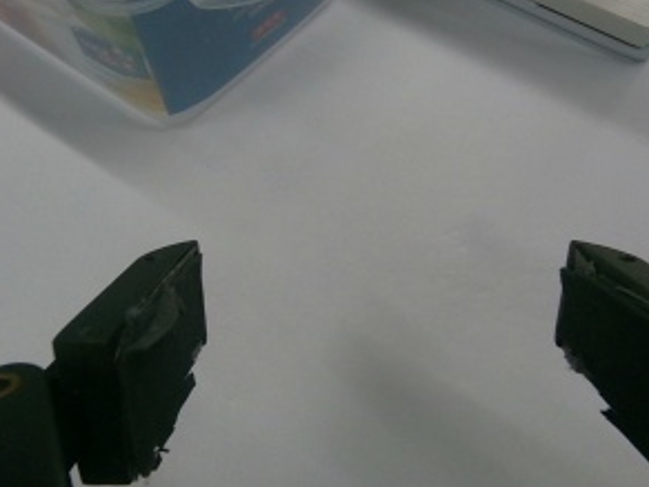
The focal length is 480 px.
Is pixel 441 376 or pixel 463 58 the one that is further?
pixel 463 58

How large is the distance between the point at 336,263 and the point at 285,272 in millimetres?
18

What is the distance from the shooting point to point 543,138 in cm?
19.4

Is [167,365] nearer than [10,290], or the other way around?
[167,365]

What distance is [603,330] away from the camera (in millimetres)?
81

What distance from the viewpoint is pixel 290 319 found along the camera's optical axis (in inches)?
6.32

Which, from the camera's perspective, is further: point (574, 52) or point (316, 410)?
point (574, 52)

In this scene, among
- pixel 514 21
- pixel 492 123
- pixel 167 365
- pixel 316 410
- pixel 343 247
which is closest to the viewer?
pixel 167 365

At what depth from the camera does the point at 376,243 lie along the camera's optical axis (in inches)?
6.81

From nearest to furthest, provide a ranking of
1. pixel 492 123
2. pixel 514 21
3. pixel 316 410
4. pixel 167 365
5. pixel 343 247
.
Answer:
pixel 167 365 → pixel 316 410 → pixel 343 247 → pixel 492 123 → pixel 514 21

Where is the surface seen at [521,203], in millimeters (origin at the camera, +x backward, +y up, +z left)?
(-180, 15, -74)

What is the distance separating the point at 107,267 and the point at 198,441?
0.223 feet

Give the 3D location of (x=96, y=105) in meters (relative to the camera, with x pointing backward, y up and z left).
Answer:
(-0.202, 0.057, 0.094)

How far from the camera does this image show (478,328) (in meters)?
0.159

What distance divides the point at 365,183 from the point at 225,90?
7.4cm

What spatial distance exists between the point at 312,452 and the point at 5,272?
4.75 inches

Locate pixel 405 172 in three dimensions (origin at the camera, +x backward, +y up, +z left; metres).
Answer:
(-0.187, 0.028, -0.032)

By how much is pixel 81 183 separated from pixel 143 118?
3.6 cm

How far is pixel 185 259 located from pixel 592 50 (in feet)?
0.708

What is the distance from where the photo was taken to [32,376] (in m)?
0.065

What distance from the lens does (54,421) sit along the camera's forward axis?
2.28 inches

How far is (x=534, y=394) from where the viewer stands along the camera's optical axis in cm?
14.9

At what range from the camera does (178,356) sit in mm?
83
